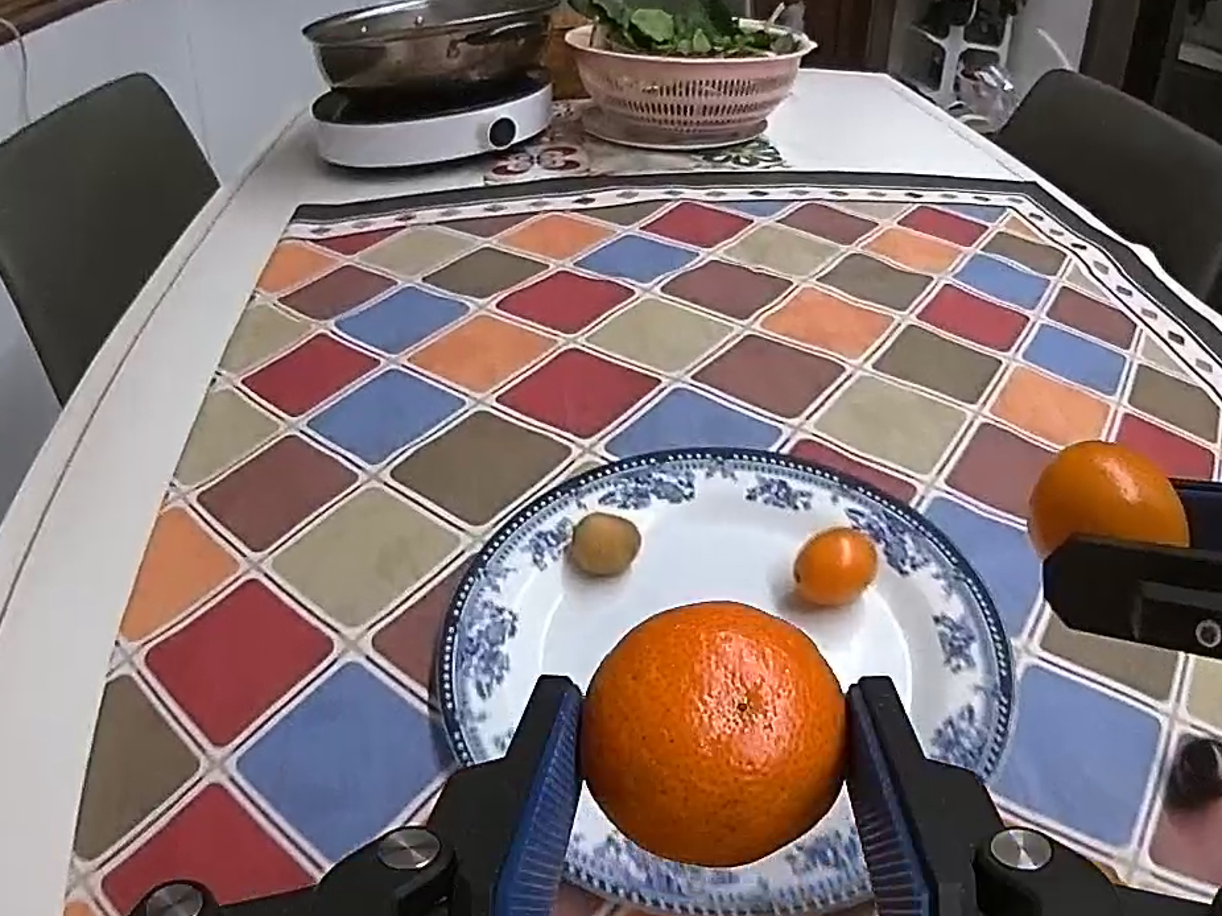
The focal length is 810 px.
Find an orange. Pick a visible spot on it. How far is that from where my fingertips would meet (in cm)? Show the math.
Where the fingertips would meet: at (711, 704), depth ~ 13.1 cm
Orange: at (710, 712), depth ~ 10.2 cm
Forward = object depth - fingertip depth = 10.2 - 13.1 = -2.9 cm
Right of the fingertips ~ 0.0 cm
Down from the fingertips ~ -0.7 cm
Total distance = sqrt(forward**2 + right**2 + down**2) = sqrt((-2.9)**2 + 0.0**2 + (-0.7)**2) = 3.0 cm
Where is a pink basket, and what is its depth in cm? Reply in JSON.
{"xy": [659, 98], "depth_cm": 67.9}
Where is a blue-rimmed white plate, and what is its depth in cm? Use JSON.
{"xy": [725, 520], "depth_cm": 35.9}
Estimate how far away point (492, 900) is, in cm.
7.1
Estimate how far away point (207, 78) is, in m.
1.440
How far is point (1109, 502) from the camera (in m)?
0.142
